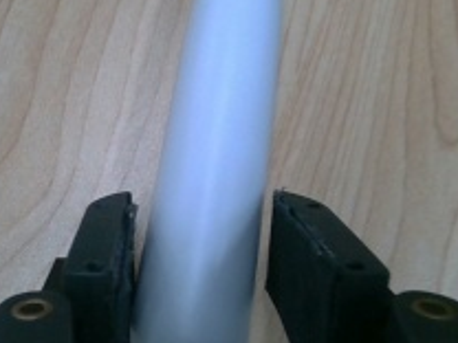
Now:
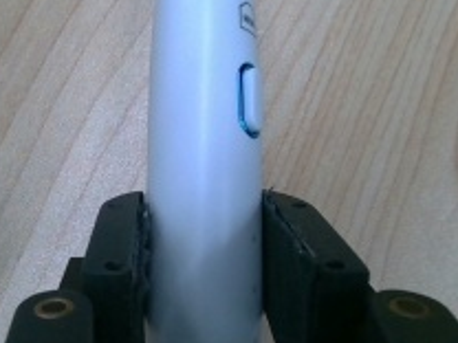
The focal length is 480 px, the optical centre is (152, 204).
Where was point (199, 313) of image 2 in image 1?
moved
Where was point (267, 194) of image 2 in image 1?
on the gripper
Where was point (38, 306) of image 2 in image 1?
on the gripper
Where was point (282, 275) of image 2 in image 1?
on the gripper
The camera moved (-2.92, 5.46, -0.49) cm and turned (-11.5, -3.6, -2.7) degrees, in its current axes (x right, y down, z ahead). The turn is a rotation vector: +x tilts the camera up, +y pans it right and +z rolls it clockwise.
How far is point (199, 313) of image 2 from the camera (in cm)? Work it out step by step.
Match in image 1: it moved, so can't triangulate
Estimated depth ~ 8.7 cm
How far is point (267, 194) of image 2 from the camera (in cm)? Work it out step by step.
Match in image 1: it moves with the camera, so can't triangulate
Estimated depth ~ 9.5 cm
